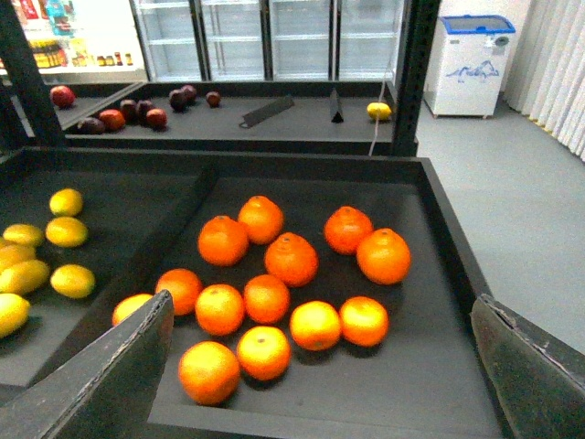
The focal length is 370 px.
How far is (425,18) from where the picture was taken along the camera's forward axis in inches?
32.56

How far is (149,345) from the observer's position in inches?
3.31

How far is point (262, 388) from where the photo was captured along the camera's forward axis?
497 mm

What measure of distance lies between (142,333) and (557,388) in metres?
0.09

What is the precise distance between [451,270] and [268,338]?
373 millimetres

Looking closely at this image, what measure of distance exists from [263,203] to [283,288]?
0.24 m

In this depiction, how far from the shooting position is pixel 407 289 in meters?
0.66

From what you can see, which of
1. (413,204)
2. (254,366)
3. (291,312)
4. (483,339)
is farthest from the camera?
(413,204)

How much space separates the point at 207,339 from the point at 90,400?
53.5cm

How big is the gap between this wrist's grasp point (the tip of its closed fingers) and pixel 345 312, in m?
0.47

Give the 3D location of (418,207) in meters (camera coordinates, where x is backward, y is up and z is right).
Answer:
(-0.898, 0.042, 0.309)

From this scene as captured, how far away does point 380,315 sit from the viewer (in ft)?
1.77

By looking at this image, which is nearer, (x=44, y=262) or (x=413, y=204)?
(x=44, y=262)

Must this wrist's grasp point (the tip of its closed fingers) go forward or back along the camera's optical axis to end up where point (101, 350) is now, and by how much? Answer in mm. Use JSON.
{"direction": "back", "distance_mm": 27}

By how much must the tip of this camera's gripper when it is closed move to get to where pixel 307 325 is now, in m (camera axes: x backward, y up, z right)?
(-0.426, -0.124, 0.013)

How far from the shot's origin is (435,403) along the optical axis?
1.553ft

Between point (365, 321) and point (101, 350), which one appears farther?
point (365, 321)

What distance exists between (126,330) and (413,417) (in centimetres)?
48.1

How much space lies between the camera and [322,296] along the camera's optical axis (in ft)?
2.12

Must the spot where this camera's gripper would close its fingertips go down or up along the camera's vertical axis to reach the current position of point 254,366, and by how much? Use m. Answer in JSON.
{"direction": "down", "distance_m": 0.168}

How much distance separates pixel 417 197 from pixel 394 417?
1.977 ft

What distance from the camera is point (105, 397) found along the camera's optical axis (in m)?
0.07

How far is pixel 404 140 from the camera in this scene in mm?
1015

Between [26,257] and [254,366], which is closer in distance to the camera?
[254,366]

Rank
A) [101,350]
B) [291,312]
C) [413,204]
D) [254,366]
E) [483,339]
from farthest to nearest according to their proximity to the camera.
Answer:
[413,204], [291,312], [254,366], [483,339], [101,350]

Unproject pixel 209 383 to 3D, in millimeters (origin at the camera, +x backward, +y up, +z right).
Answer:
(-453, -200, -104)

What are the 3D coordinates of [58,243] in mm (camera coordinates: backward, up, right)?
(-762, -42, -496)
